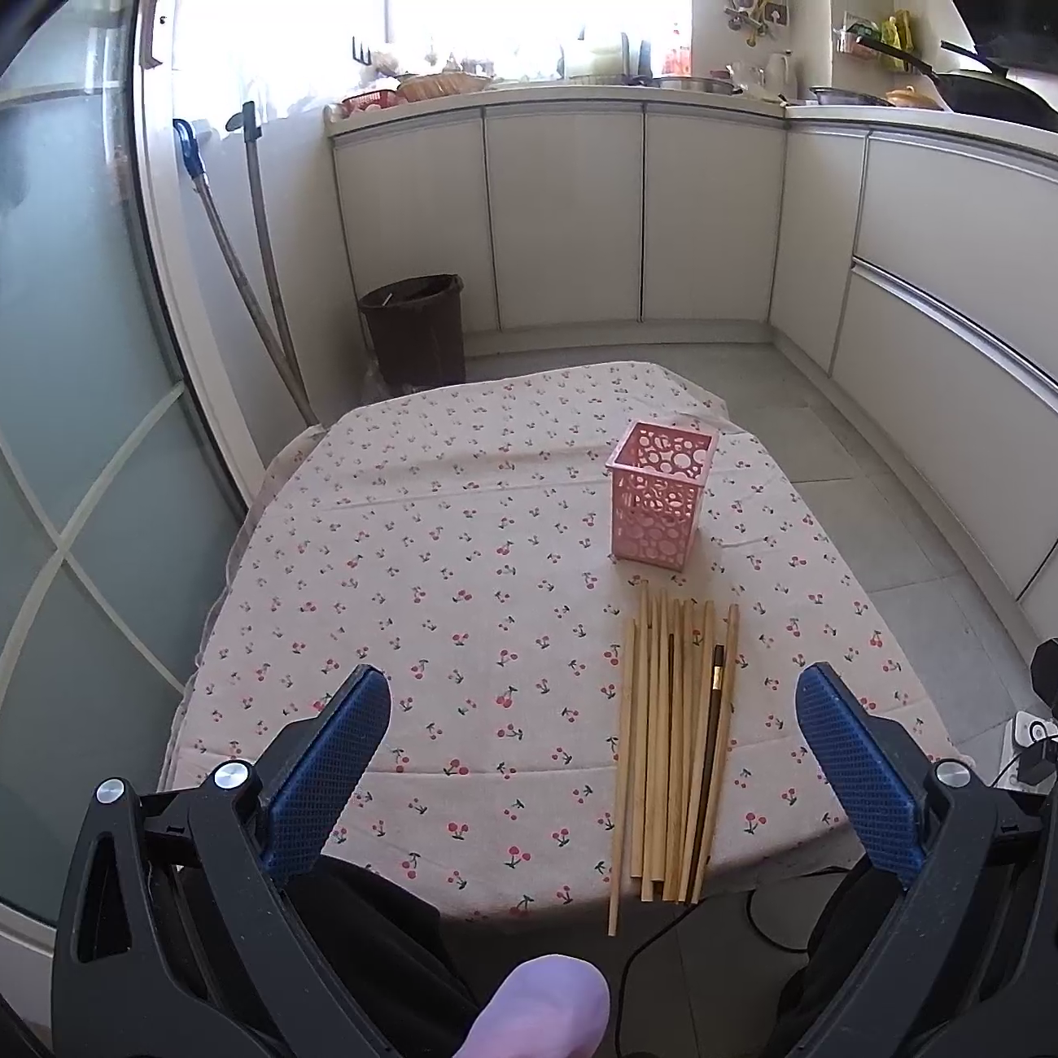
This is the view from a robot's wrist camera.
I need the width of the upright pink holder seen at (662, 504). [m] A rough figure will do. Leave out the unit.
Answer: 0.07
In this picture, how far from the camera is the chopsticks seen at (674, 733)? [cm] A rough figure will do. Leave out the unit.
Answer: 32
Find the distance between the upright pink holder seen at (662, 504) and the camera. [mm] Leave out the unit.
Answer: 394
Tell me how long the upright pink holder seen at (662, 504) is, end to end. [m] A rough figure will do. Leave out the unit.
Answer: 0.12
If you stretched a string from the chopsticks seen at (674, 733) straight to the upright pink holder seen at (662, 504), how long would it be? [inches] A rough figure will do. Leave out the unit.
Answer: 7
